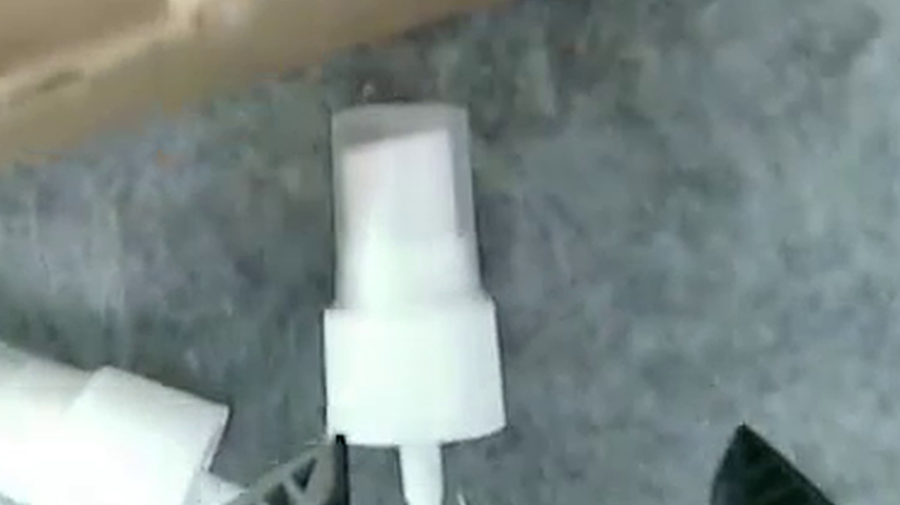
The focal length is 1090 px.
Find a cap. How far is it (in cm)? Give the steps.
Pixel: (414, 373)
Edge pixels: (401, 108), (417, 443)
Size in the image = √((417 - 401)² + (443 - 108)²) = 335 px
Physical size ≈ 4.3 cm
Depth = focal length × physical size / size in the image = 1090 × 4.3 / 335 = 14.0 cm
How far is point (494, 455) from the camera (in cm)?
15.0
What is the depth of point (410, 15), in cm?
13.3
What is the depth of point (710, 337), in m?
0.150
